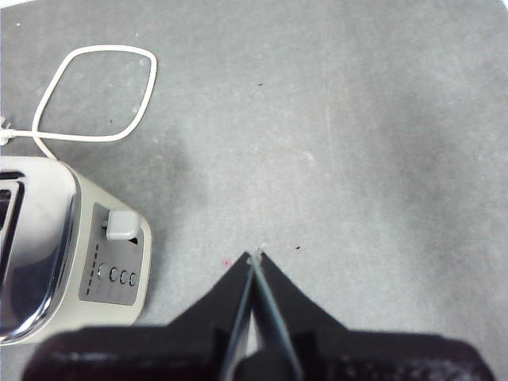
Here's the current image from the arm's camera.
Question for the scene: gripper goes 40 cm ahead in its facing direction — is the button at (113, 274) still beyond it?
No.
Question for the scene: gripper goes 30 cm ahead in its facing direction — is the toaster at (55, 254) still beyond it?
No.
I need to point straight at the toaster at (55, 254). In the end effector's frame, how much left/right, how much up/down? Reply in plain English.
It's 15.7 cm to the left and 7.5 cm down in the gripper's frame.
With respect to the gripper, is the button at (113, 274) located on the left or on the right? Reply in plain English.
For the button at (113, 274), it's left.
